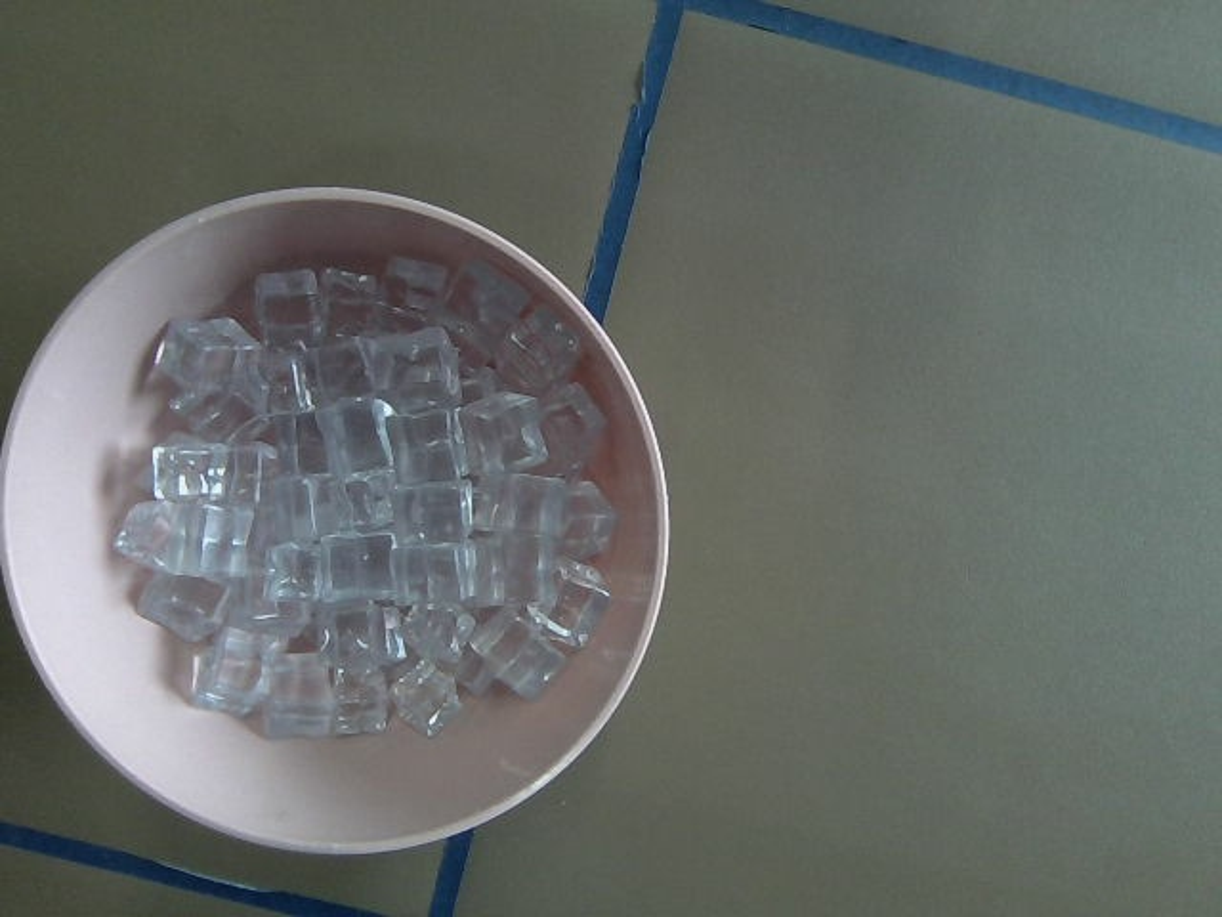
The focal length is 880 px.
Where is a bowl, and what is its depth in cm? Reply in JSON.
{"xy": [392, 791], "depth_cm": 30.3}
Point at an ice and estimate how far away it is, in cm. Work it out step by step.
Position in the image: (180, 602)
Opposite edges: (141, 592), (223, 619)
Size in the image = √((223 - 141)² + (619 - 592)²) = 86 px
Physical size ≈ 3.0 cm
Depth = focal length × physical size / size in the image = 880 × 3.0 / 86 = 30.7 cm
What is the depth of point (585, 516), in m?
0.314
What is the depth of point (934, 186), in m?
0.350
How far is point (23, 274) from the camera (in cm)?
35.5
